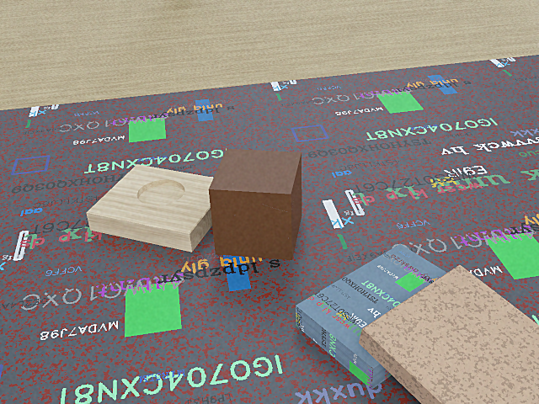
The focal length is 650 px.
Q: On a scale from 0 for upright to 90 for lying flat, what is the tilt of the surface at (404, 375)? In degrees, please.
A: 1
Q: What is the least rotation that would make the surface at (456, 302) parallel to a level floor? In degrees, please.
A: 9
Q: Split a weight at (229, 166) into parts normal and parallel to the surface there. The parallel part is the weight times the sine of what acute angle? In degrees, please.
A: 0
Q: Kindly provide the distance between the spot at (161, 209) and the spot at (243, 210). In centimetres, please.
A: 5
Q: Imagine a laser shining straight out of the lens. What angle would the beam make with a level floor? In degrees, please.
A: 34
